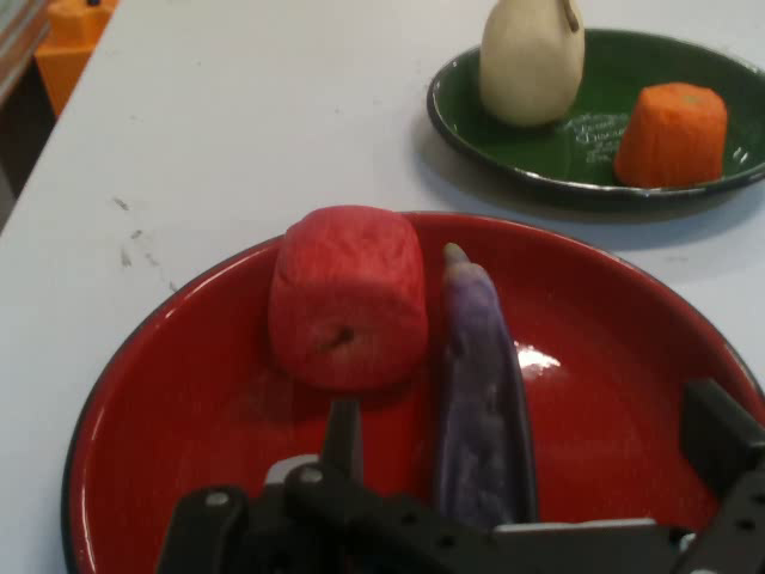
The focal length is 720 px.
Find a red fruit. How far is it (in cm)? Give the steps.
Position in the image: (347, 305)
Endpoints: (348, 206), (348, 390)
Apparent span = 390 - 206 = 184 px
Physical span ≈ 7.6 cm
Distance = focal length × physical span / apparent span = 720 × 7.6 / 184 = 29.7 cm
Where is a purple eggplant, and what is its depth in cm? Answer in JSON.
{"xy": [484, 465], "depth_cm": 23.6}
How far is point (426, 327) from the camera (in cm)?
28.9
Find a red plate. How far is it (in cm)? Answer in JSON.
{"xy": [189, 409], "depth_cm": 28.8}
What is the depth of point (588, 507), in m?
0.261
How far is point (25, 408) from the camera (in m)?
0.306
